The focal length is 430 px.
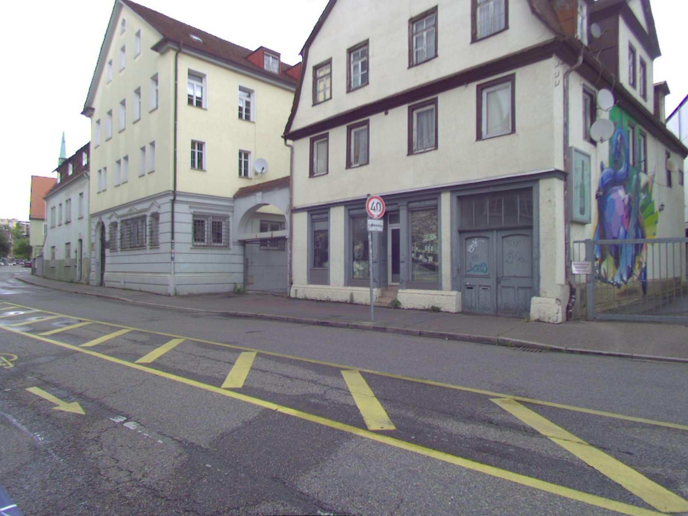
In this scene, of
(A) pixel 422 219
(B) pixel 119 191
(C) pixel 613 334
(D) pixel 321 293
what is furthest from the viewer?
(B) pixel 119 191

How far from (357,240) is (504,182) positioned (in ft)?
18.6

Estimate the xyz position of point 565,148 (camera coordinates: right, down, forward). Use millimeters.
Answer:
(5602, -2714, 11362)

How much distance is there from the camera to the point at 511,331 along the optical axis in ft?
31.8

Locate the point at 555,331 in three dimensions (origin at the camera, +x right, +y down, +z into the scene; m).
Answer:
(4.52, 1.54, 9.58)

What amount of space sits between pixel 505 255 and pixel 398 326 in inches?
150

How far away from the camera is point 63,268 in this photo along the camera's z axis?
104 ft

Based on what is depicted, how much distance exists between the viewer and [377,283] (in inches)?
575

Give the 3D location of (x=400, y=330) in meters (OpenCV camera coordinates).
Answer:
(1.28, 1.64, 10.03)

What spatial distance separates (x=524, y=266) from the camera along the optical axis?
11.6m

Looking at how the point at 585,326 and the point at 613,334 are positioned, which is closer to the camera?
the point at 613,334

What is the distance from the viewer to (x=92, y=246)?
1020 inches

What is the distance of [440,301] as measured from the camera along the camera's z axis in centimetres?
1280

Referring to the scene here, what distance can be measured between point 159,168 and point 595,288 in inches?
680

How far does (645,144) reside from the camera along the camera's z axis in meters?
17.2

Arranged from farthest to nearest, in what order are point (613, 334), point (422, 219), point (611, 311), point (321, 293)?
point (321, 293), point (422, 219), point (611, 311), point (613, 334)

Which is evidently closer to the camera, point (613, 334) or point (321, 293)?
point (613, 334)

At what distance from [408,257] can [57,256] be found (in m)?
31.9

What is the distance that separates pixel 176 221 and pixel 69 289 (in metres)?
10.4

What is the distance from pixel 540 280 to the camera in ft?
36.5

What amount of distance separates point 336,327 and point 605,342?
571 centimetres

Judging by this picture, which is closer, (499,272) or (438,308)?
(499,272)

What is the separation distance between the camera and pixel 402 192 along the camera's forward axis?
13.8 meters
